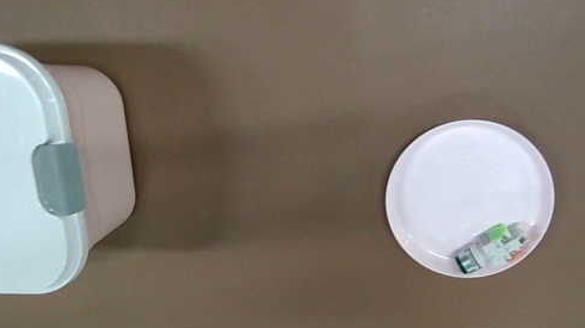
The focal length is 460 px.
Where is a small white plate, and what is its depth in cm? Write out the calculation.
Pixel: (470, 175)
Edge pixels: (386, 199), (553, 199)
Span in pixels = 553 - 386 = 167 px
Physical span: about 18.5 cm
Distance = focal length * physical span / span in pixels = 460 * 18.5 / 167 = 51.0 cm
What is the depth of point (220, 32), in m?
0.515
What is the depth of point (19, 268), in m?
0.437
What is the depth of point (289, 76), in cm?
51.9
